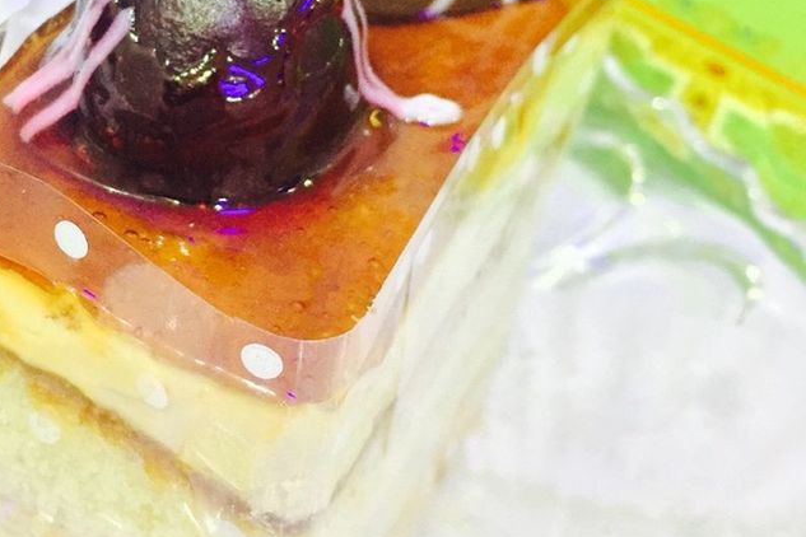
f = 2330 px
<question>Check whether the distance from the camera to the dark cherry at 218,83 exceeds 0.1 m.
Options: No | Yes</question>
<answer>Yes</answer>
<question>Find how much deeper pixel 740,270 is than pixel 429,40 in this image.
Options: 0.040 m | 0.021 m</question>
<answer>0.040 m</answer>
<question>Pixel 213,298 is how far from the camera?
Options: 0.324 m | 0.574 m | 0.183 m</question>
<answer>0.183 m</answer>
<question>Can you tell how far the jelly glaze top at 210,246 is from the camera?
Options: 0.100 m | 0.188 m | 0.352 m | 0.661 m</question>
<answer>0.188 m</answer>
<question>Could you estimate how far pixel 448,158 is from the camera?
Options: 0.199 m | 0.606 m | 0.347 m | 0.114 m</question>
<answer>0.199 m</answer>
